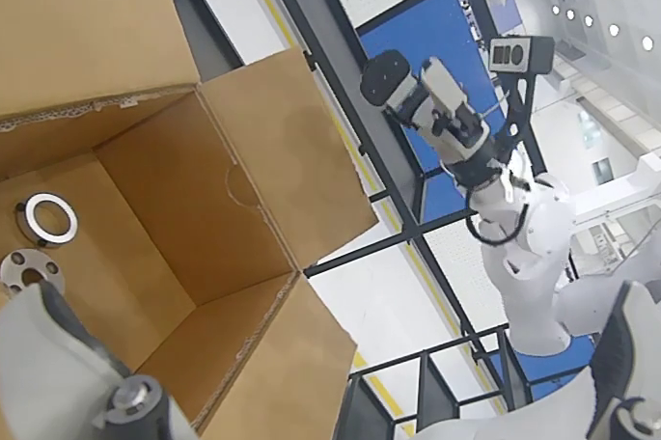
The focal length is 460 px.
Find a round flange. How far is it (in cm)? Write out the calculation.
Position in the image: (24, 211)
Endpoints: (23, 232), (72, 207)
Size in the image = √((72 - 23)² + (232 - 207)²) = 55 px
Actual size ≈ 4.9 cm
Depth = focal length × actual size / size in the image = 460 × 4.9 / 55 = 41.0 cm
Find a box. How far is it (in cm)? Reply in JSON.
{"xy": [20, 59], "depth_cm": 26.8}
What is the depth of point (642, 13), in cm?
572.1
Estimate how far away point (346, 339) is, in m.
0.571
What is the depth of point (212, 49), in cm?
123.2
